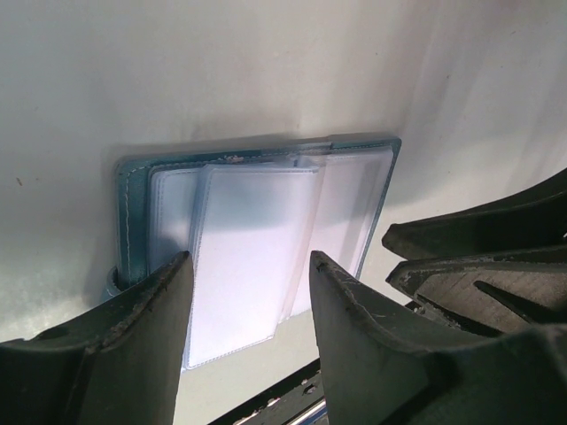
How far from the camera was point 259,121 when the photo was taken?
0.498 feet

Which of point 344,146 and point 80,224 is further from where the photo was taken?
point 344,146

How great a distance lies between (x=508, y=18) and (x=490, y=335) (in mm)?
194

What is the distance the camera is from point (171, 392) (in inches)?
4.31

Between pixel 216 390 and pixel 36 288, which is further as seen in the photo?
pixel 216 390

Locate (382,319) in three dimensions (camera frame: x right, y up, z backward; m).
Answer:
(0.021, -0.023, -0.083)

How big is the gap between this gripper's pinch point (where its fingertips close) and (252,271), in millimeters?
23

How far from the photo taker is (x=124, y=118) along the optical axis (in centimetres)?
11.5

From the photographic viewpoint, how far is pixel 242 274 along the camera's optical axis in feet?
0.546

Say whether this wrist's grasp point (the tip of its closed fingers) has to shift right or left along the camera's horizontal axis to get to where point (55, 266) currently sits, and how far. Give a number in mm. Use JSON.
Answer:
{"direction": "left", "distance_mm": 63}

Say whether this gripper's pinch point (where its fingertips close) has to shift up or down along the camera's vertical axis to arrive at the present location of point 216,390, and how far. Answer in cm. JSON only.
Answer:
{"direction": "down", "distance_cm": 8.6}

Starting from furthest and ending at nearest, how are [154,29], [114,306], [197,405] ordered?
1. [197,405]
2. [154,29]
3. [114,306]

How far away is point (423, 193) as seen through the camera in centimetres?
28.1

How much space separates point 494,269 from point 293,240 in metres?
0.089

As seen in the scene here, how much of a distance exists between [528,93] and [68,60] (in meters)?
0.347

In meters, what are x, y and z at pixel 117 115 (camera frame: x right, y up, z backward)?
(-0.051, 0.030, -0.114)

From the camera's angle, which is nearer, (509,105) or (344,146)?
(344,146)

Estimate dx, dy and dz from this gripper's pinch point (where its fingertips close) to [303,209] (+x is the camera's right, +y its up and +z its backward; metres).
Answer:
(0.022, 0.020, -0.023)

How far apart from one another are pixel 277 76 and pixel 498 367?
5.11 inches

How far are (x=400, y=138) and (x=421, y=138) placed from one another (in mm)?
23

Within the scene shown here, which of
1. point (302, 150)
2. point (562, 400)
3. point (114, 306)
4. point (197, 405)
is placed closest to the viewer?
point (562, 400)

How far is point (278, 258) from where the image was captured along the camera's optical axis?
0.581ft

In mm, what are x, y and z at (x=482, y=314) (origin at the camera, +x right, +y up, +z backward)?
(93, -48, -186)

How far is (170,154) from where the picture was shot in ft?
0.432

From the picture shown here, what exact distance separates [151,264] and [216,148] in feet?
0.165

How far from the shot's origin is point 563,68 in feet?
1.152

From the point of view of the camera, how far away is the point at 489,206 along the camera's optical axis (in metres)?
0.214
